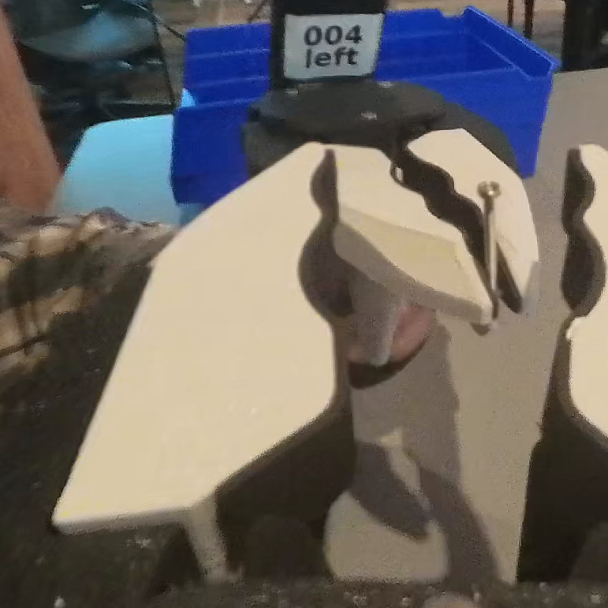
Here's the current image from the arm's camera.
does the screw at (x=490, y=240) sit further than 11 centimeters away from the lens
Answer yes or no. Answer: Yes
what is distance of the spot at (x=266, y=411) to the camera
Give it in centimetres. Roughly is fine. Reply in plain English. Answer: Close to 8 centimeters.
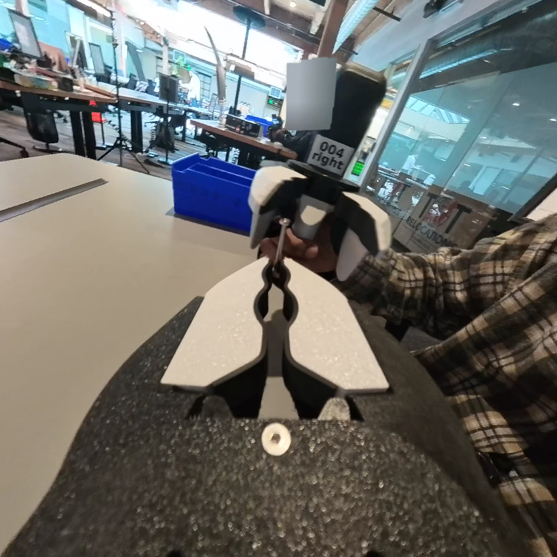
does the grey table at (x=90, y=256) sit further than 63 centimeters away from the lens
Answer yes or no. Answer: No
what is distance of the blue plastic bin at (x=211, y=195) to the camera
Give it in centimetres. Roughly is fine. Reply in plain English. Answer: Close to 50 centimeters.
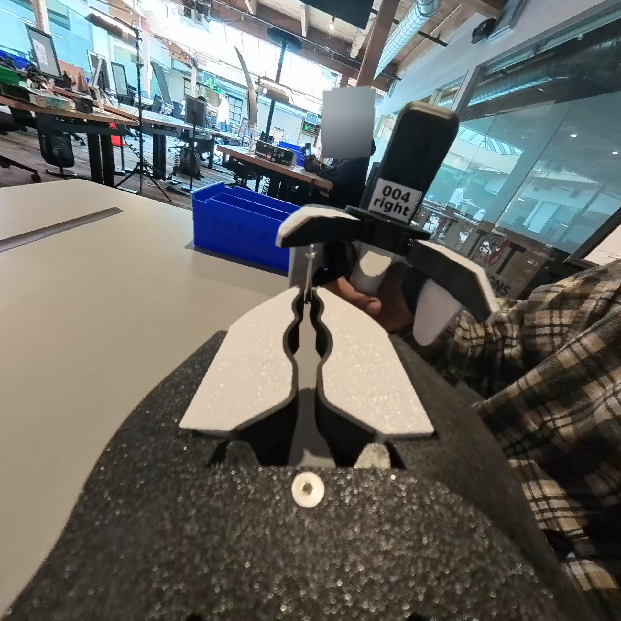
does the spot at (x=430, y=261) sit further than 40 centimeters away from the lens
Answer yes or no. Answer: No
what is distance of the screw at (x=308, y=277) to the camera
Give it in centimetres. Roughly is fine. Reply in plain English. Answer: Close to 13 centimeters.
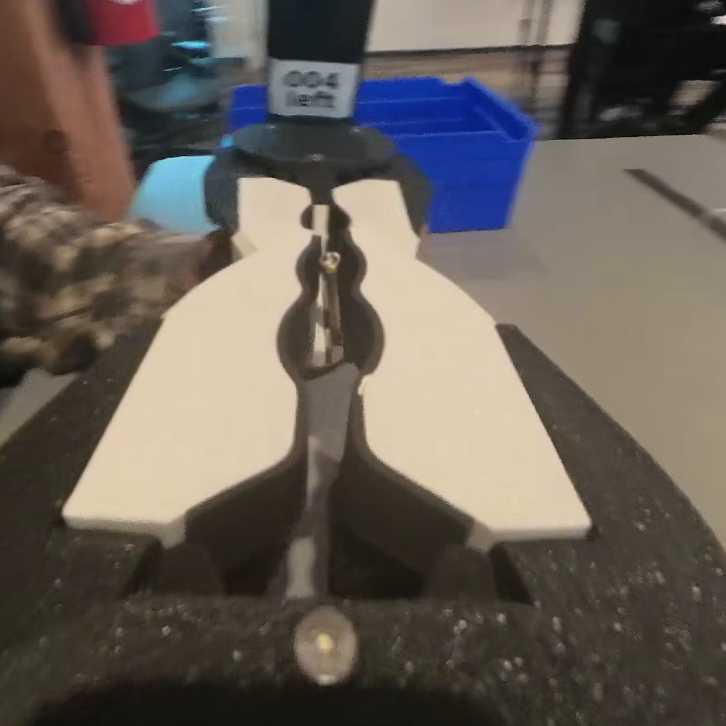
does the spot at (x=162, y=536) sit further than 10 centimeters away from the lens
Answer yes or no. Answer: No
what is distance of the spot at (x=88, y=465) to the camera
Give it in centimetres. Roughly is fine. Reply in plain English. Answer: Close to 7 centimeters.
